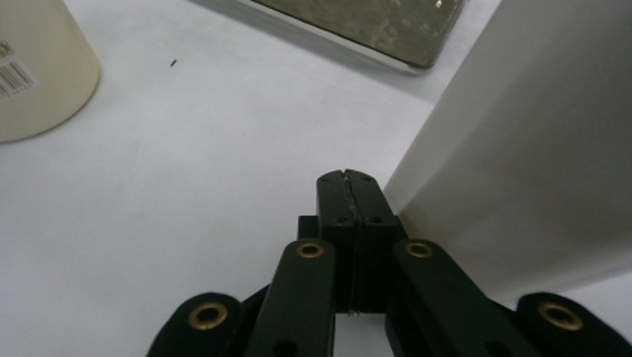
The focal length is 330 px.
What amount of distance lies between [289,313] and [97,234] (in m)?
0.120

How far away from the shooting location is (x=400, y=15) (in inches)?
6.95

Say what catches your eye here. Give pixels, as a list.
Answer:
- barcode (11, 78)

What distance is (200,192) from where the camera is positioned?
15.0 centimetres

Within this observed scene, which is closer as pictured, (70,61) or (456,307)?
(456,307)

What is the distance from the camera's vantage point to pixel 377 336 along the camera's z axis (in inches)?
4.95

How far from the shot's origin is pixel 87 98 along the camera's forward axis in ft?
0.552

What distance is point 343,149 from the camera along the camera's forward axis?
0.554ft

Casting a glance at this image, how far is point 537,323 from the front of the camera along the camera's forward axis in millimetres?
54

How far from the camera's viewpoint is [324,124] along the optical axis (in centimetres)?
17.6

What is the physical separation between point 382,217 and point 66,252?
0.131m

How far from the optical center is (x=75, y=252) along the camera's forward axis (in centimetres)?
13.2

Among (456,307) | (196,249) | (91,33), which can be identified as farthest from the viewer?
(91,33)

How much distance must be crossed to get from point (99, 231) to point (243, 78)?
10.8 cm

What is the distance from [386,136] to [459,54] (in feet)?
0.300

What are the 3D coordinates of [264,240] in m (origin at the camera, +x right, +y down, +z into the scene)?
(-0.022, 0.027, 0.141)

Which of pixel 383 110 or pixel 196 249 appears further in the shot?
pixel 383 110

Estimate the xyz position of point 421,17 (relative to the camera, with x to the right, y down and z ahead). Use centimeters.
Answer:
(5.6, -8.6, 17.1)
